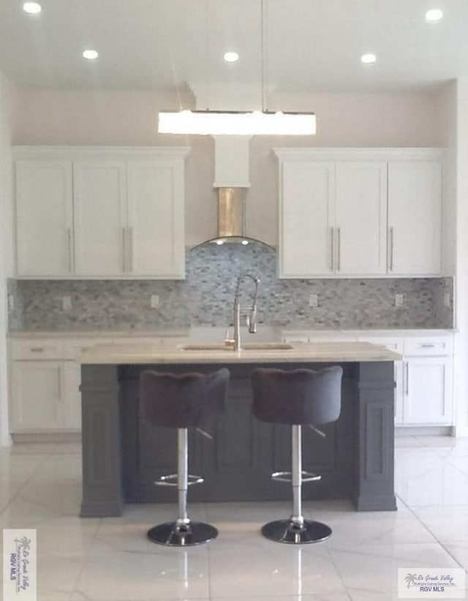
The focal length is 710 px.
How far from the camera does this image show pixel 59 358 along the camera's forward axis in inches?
247

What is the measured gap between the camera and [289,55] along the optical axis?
580 centimetres

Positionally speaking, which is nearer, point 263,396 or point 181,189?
point 263,396

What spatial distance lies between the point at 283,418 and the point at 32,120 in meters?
4.36

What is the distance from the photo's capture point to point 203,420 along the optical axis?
3857 millimetres

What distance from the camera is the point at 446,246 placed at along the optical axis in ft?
21.7

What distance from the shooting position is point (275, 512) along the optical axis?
4.41 meters

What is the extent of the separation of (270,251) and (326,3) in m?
2.61

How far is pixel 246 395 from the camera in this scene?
4527mm

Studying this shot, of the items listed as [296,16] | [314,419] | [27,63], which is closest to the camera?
[314,419]

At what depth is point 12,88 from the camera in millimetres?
6605

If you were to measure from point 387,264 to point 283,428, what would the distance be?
2650 mm

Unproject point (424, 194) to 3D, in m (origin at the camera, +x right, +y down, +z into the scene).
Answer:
(1.78, -0.99, 6.64)

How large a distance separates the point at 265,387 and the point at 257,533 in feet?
2.83

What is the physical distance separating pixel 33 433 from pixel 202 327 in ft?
5.94

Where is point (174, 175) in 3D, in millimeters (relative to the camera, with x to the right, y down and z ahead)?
(-548, -1146, 6535)

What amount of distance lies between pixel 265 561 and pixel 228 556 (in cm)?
20

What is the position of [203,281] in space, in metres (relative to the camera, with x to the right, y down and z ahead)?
(-0.30, -0.19, 6.94)

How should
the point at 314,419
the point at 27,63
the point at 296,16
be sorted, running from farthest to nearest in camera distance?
the point at 27,63, the point at 296,16, the point at 314,419

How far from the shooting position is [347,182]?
660 centimetres

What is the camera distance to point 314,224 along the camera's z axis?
6.60 metres

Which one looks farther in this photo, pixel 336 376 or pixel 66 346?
pixel 66 346

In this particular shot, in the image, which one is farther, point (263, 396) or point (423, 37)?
point (423, 37)
